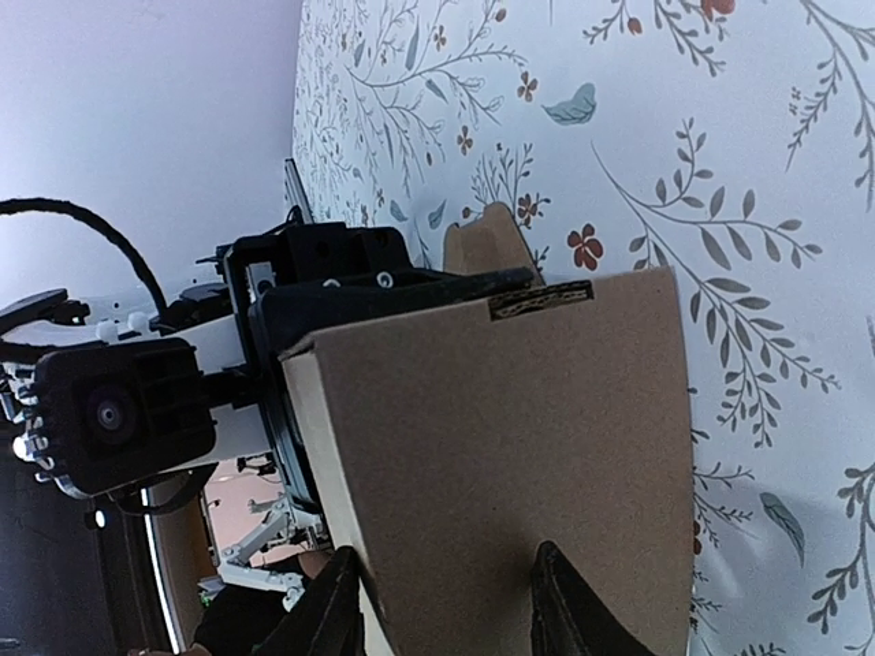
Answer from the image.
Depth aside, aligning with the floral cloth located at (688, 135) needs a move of 6.7cm right and 8.9cm up.
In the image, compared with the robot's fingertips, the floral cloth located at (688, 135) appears higher.
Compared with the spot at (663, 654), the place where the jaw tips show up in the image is higher.
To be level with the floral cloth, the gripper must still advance 5.7cm.
